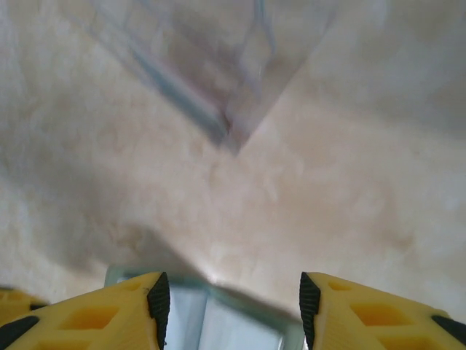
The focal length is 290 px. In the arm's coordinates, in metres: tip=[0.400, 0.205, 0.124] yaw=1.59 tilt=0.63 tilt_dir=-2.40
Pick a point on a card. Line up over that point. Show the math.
Card: pixel (233, 324)
Going straight down, the gripper lands at: (304, 232)
Offset right in the image ≈ -0.053 m
Offset up in the image ≈ -0.075 m
Image right, in the arm's axes = (cos(yaw), sin(yaw)) = (cos(1.59), sin(1.59)) = (-0.019, 1.000)
Image up, in the arm's axes = (-sin(yaw), cos(yaw)) = (-1.000, -0.019)
Move = offset right × image right + offset up × image up = -0.053 × (-0.019, 1.000) + (-0.075) × (-1.000, -0.019) = (0.076, -0.052) m
New position = tip + move = (0.400, 0.205) + (0.076, -0.052) = (0.476, 0.153) m
Length of the move = √(0.076² + (-0.052)²) = 0.092 m
Lined up to begin with (within 0.02 m)? 0.092 ≥ 0.02, so no
